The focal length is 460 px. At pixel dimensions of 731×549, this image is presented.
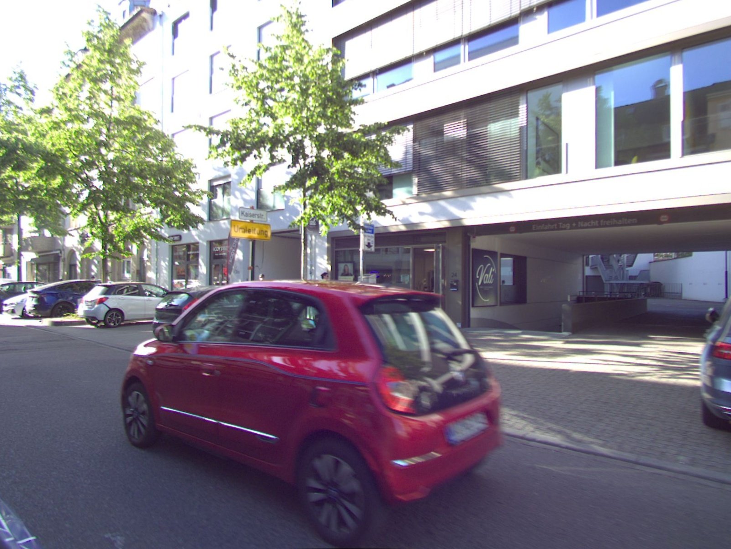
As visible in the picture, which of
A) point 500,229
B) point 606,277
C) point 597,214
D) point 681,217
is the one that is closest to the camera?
point 681,217

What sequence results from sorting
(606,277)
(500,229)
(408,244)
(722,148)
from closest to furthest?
1. (722,148)
2. (500,229)
3. (408,244)
4. (606,277)

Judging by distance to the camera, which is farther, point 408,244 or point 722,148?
point 408,244

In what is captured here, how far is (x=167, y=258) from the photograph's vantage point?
24252 millimetres

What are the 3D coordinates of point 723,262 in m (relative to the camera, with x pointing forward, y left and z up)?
(32.32, -24.73, 0.78)

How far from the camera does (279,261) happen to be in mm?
21570

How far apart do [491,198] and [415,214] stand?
247 cm

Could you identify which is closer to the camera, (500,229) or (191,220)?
(500,229)

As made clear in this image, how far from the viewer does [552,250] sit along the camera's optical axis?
2029 centimetres

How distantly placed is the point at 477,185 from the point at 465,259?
2.19 m

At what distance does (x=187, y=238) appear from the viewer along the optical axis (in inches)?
902

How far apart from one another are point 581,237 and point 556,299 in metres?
5.39

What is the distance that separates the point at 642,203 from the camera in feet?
33.8

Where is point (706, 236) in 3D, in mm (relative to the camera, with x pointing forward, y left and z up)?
(15701, -11437, 1231)

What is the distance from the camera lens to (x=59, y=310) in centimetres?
1788

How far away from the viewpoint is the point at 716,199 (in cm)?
948

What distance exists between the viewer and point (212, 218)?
2193cm

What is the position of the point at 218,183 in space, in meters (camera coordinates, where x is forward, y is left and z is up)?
(21.51, 7.03, 4.21)

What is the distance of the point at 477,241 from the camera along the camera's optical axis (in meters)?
14.6

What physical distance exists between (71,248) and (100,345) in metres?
26.8

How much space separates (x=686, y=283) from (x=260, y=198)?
36373mm

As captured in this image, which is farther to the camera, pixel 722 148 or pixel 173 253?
pixel 173 253

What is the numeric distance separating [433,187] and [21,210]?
2241 centimetres
